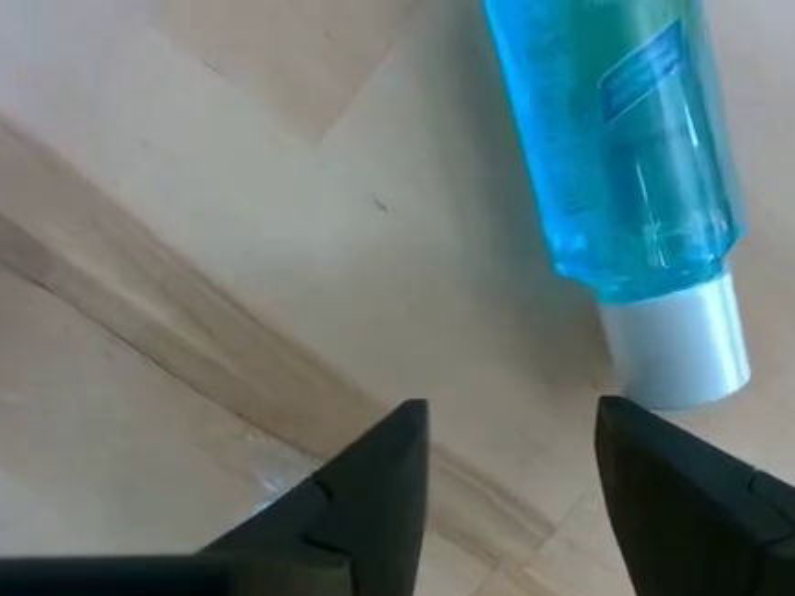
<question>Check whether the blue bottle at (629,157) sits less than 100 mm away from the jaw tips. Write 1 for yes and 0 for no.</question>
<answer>1</answer>
